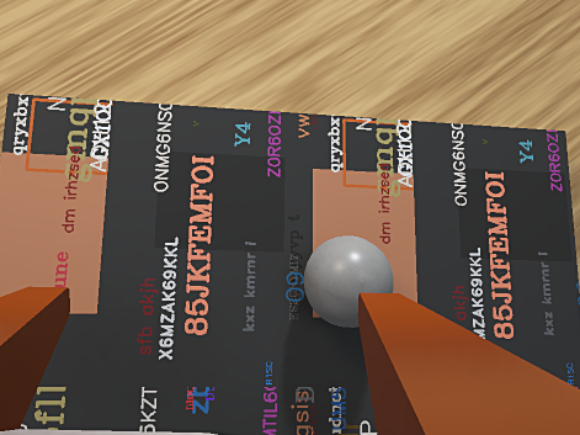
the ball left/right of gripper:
right
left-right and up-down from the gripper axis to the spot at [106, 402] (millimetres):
left 47, down 87
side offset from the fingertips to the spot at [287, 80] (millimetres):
right 16
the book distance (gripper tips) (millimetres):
146
